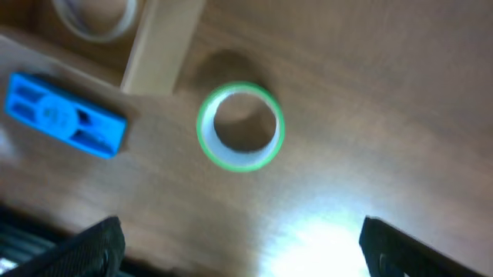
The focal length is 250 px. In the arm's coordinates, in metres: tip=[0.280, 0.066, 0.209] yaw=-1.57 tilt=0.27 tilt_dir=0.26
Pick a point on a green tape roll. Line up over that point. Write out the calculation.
Green tape roll: at (235, 161)
Where the gripper would land: (258, 136)
Offset right in the picture: about -0.025 m
Offset up in the picture: about -0.024 m
Picture right, in the arm's axes = (cos(yaw), sin(yaw)) = (cos(-1.57), sin(-1.57)) = (0.001, -1.000)
Picture up, in the arm's axes = (-sin(yaw), cos(yaw)) = (1.000, 0.001)
Move = offset right * picture right + offset up * picture up = -0.025 * (0.001, -1.000) + (-0.024) * (1.000, 0.001) = (-0.024, 0.025) m
Goal = tip + move = (0.280, 0.066) + (-0.024, 0.025) = (0.256, 0.091) m
Distance to move = sqrt((-0.024)^2 + 0.025^2) = 0.035 m
Lined up before moving (within 0.02 m)? 0.035 >= 0.02, so no
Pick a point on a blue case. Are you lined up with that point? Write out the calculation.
Blue case: at (41, 105)
Where the gripper would land: (258, 136)
Offset right in the picture: about -0.260 m
Offset up in the picture: about 0.039 m
Picture right, in the arm's axes = (cos(yaw), sin(yaw)) = (cos(-1.57), sin(-1.57)) = (0.001, -1.000)
Picture up, in the arm's axes = (-sin(yaw), cos(yaw)) = (1.000, 0.001)
Move = offset right * picture right + offset up * picture up = -0.260 * (0.001, -1.000) + 0.039 * (1.000, 0.001) = (0.039, 0.260) m
Goal = tip + move = (0.280, 0.066) + (0.039, 0.260) = (0.319, 0.326) m
Distance to move = sqrt(0.039^2 + 0.260^2) = 0.263 m
Lined up (within 0.02 m)? 0.263 >= 0.02, so no
